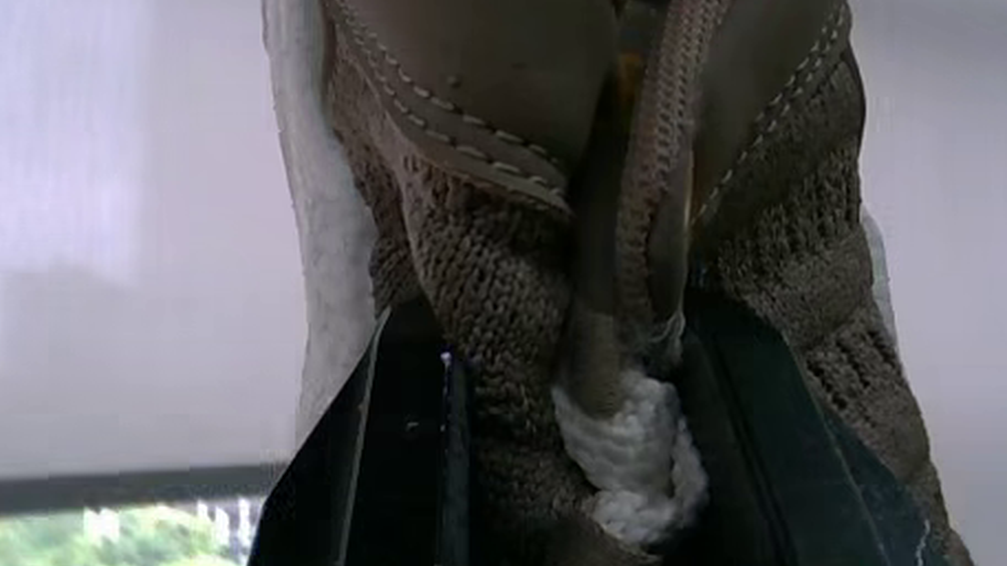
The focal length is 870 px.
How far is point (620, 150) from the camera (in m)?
0.073
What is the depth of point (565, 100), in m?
0.070
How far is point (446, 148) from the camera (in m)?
0.072
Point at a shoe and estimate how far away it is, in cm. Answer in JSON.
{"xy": [582, 95], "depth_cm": 7.0}
